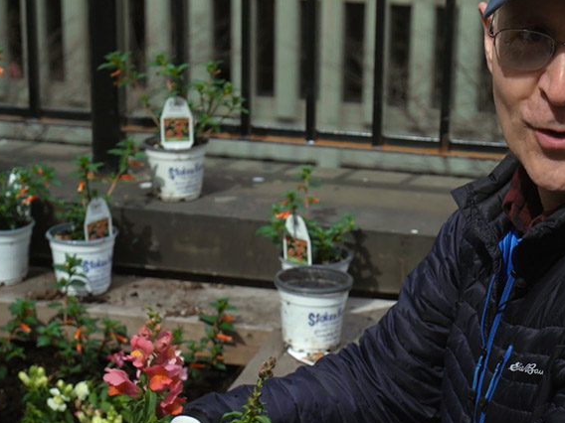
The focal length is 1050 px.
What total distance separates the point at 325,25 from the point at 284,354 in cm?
670

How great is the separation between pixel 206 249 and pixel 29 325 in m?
0.71

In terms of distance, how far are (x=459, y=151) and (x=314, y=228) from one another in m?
1.30

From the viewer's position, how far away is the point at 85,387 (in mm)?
2974

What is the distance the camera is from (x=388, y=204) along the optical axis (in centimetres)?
419

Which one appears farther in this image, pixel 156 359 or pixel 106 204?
pixel 106 204

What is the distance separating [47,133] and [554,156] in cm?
399

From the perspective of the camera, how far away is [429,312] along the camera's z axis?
2127 millimetres

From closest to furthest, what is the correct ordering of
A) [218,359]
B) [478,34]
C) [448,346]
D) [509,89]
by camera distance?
[509,89]
[448,346]
[218,359]
[478,34]

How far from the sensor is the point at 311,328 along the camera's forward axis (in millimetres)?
3284

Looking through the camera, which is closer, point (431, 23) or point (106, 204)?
point (106, 204)

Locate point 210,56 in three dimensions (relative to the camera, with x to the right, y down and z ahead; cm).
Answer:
(-64, -138, 932)

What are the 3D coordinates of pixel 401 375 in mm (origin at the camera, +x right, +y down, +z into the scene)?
(249, 345, 2177)

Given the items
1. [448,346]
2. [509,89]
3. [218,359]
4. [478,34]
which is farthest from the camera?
[478,34]

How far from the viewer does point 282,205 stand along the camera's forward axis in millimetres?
3738

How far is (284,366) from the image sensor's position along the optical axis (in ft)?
10.6

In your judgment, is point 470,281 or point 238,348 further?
point 238,348

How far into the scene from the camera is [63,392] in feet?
9.98

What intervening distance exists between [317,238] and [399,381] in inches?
58.9

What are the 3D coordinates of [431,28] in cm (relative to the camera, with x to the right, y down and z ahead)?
(133, -165, 937)

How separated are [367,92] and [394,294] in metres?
5.96

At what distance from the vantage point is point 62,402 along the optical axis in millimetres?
3053

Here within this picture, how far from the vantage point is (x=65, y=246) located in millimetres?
3799
